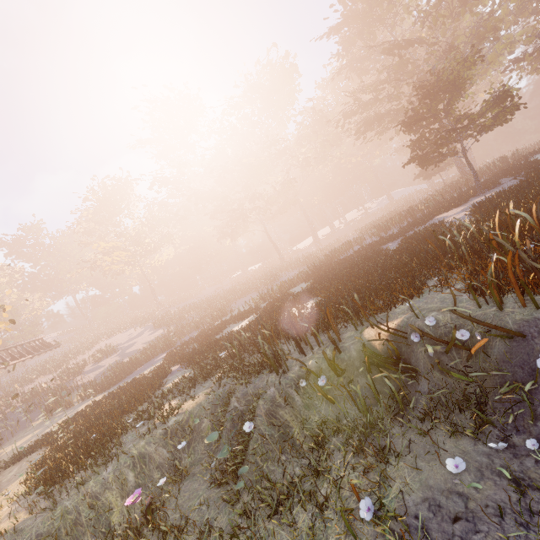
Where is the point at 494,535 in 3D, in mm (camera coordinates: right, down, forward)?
(2458, 2912, 2963)

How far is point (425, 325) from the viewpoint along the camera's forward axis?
19.0 feet

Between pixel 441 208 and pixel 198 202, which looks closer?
pixel 441 208

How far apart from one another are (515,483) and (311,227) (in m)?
53.8

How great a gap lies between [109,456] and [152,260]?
58.5m

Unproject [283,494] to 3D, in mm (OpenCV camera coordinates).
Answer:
(239, 4115, 4941)

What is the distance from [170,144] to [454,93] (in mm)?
52620

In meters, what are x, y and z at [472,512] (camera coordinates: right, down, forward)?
(2.44, 2.92, 3.25)

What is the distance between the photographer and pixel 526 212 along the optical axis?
9039mm

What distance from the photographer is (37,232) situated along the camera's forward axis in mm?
76188

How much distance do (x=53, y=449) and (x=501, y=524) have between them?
1448 cm

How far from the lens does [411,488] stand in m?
3.88

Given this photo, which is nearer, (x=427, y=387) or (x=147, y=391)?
(x=427, y=387)

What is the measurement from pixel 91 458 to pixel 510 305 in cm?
1122

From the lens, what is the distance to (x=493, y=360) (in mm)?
4617

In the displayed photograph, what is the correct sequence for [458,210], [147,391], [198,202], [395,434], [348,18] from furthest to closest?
[198,202] → [348,18] → [458,210] → [147,391] → [395,434]

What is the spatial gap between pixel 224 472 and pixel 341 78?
2520 inches

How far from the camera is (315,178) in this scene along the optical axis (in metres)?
71.2

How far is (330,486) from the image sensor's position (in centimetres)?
432

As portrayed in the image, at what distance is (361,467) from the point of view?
15.1 ft

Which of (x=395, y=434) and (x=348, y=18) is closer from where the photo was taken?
(x=395, y=434)

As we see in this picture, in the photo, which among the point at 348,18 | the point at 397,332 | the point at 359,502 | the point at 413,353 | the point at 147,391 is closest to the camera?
the point at 359,502

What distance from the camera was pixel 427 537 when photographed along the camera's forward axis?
3248 millimetres
